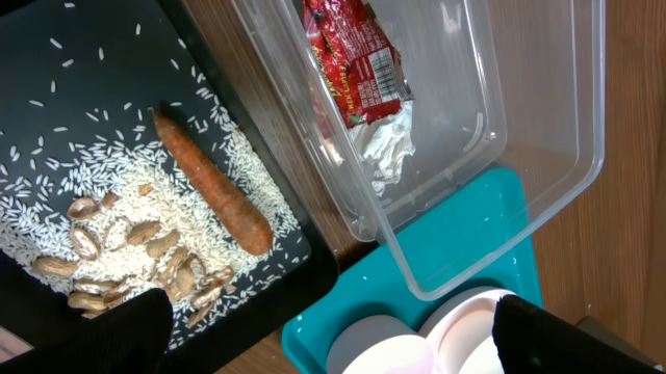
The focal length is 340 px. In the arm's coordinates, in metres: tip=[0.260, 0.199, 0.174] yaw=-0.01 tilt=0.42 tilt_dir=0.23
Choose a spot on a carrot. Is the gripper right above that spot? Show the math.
Carrot: at (239, 214)
Spot straight below the gripper: (236, 153)
Offset right in the image ≈ -0.005 m
Offset up in the image ≈ -0.039 m
Image right, in the arm's axes = (cos(yaw), sin(yaw)) = (cos(-0.01), sin(-0.01)) = (1.000, -0.010)
Image up, in the arm's axes = (-sin(yaw), cos(yaw)) = (0.010, 1.000)
Move = offset right × image right + offset up × image up = -0.005 × (1.000, -0.010) + (-0.039) × (0.010, 1.000) = (-0.005, -0.039) m
Target = tip + move = (0.260, 0.199) + (-0.005, -0.039) = (0.255, 0.160) m
Distance to move = √((-0.005)² + (-0.039)²) = 0.039 m
Lined up (within 0.02 m)? 0.039 ≥ 0.02, so no
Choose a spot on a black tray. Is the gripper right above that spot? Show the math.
Black tray: at (40, 318)
Spot straight below the gripper: (236, 153)
Offset right in the image ≈ -0.141 m
Offset up in the image ≈ -0.099 m
Image right, in the arm's axes = (cos(yaw), sin(yaw)) = (cos(-0.01), sin(-0.01)) = (1.000, -0.010)
Image up, in the arm's axes = (-sin(yaw), cos(yaw)) = (0.010, 1.000)
Move = offset right × image right + offset up × image up = -0.141 × (1.000, -0.010) + (-0.099) × (0.010, 1.000) = (-0.142, -0.098) m
Target = tip + move = (0.260, 0.199) + (-0.142, -0.098) = (0.118, 0.101) m
Distance to move = √((-0.142)² + (-0.098)²) = 0.173 m
Lined up (within 0.02 m)? 0.173 ≥ 0.02, so no
